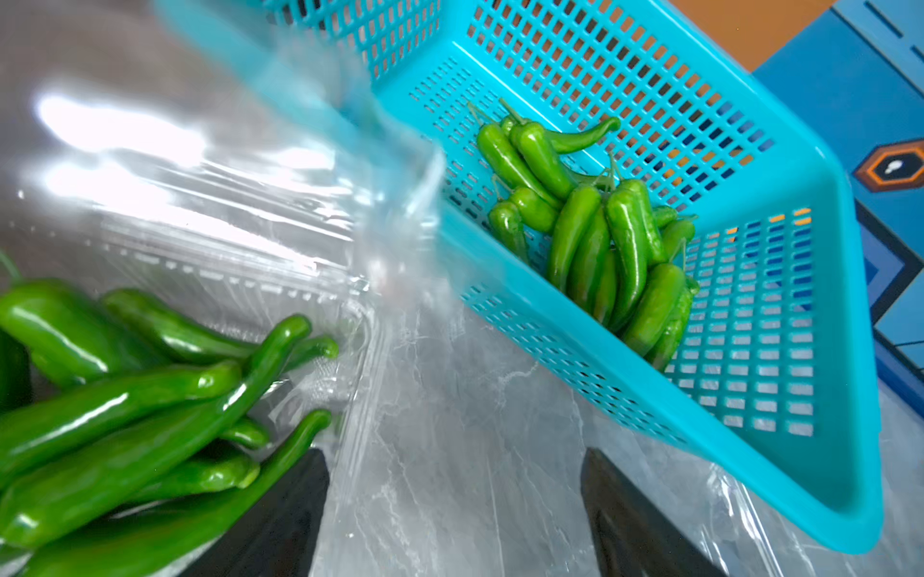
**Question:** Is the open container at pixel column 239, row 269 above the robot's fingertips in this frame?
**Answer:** Yes

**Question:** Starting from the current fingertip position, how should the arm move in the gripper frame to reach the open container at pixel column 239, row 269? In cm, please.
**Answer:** Left 12.2 centimetres, up 1.1 centimetres and forward 10.4 centimetres

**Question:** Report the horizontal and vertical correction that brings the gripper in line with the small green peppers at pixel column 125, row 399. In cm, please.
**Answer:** Left 11.7 centimetres and up 0.1 centimetres

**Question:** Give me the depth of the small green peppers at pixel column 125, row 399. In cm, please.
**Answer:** 11.5 centimetres

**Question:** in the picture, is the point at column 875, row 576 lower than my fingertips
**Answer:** Yes

